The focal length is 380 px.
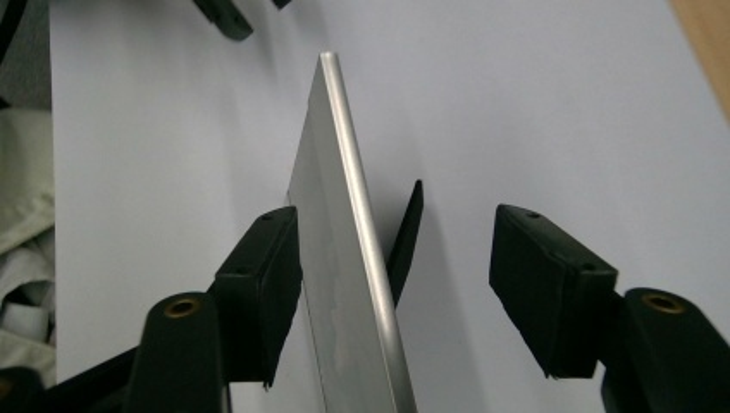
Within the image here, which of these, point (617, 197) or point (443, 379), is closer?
point (443, 379)

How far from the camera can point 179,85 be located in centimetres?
28.2

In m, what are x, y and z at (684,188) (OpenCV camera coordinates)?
(0.241, -0.013, 0.279)

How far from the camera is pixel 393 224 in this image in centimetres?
26.4

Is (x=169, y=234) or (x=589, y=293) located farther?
(x=169, y=234)

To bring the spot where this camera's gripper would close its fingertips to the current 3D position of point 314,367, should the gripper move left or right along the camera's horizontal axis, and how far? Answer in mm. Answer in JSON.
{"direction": "left", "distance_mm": 41}

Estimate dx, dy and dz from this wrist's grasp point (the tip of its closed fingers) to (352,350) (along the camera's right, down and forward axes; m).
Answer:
(-0.013, 0.044, 0.019)

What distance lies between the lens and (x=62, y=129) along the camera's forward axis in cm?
27.0

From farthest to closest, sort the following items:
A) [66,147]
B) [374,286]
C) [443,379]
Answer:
1. [66,147]
2. [443,379]
3. [374,286]

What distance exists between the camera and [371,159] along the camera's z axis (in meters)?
0.275

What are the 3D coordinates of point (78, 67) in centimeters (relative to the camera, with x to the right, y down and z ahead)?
(-21.7, -10.5, 28.2)

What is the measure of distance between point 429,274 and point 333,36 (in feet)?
0.653

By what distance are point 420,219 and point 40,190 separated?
0.320 metres

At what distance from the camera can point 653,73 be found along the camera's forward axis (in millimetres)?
302

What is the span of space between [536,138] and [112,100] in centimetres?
32.0

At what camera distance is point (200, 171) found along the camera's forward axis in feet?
0.876

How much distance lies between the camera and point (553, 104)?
0.956 ft

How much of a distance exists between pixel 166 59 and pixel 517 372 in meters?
0.339

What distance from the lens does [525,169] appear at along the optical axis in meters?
0.277

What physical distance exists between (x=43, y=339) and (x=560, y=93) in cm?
43.0

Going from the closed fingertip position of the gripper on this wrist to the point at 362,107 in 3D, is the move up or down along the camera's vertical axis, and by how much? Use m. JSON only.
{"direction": "up", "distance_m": 0.082}

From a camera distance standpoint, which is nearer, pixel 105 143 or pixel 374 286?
pixel 374 286

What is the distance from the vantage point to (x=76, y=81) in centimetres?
28.0

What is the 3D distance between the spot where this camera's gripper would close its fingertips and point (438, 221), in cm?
15.9

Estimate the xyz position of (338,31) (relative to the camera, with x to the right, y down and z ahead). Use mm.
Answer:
(-21, -140, 299)

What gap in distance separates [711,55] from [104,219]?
0.513 metres

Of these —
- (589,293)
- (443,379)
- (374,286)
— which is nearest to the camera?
(589,293)
